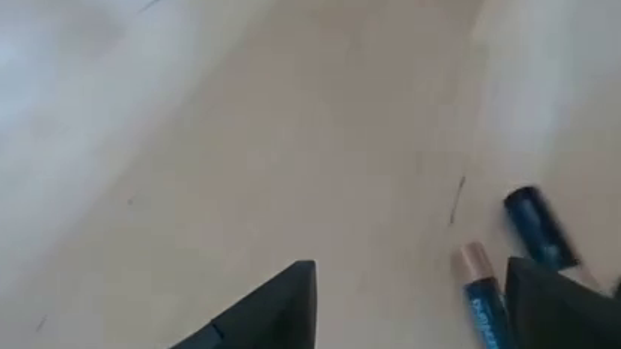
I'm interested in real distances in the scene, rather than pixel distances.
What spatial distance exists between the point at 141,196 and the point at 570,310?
143 mm

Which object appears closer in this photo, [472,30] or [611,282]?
[611,282]

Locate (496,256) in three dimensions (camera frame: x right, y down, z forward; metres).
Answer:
(0.063, 0.028, 0.157)

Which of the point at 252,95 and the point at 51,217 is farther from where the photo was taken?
the point at 252,95

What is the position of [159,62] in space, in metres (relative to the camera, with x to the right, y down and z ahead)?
(-0.063, -0.047, 0.216)

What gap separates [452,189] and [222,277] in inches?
3.41

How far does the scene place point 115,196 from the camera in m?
0.175

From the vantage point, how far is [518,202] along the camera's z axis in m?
0.155

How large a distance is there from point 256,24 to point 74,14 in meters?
0.082

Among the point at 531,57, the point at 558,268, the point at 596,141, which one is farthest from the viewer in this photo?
the point at 531,57

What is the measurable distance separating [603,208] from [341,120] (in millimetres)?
105

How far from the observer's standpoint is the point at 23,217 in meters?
0.170

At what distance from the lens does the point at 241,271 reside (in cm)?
15.6

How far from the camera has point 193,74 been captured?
212mm

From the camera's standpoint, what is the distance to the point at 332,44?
224 mm

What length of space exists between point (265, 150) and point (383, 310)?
7.6cm

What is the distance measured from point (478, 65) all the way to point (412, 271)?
4.34 inches

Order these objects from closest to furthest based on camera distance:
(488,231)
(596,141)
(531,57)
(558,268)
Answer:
(558,268) < (488,231) < (596,141) < (531,57)

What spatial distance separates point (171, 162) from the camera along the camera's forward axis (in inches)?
7.22

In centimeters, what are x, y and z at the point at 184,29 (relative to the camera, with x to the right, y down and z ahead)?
(-5.6, -6.5, 22.9)

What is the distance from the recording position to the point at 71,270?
158 mm

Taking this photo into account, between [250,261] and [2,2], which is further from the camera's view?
[2,2]

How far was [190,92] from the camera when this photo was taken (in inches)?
8.09
